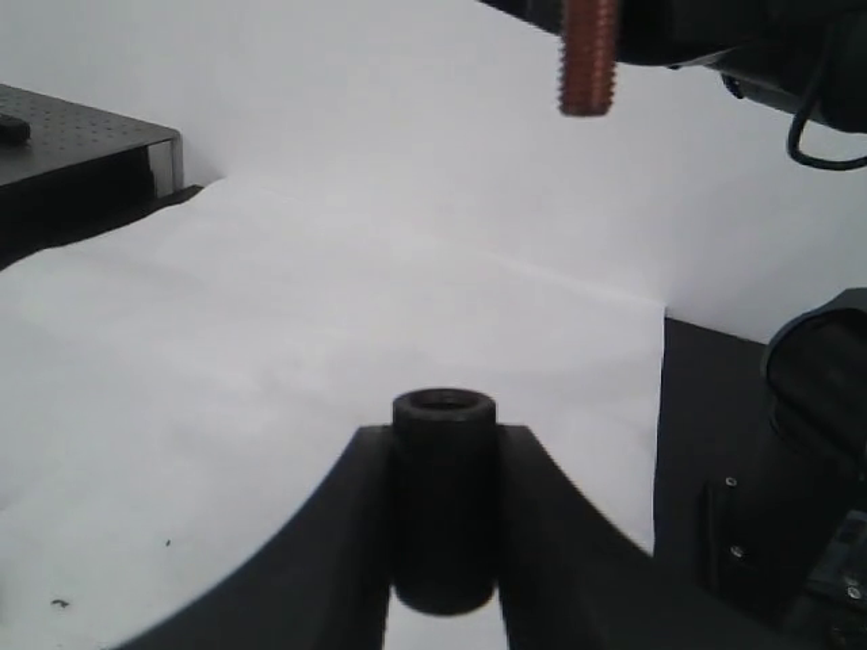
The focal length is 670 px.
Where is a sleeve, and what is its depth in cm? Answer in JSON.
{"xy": [443, 508], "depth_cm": 10.4}
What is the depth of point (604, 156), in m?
0.70
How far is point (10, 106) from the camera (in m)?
0.85
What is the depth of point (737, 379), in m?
0.63
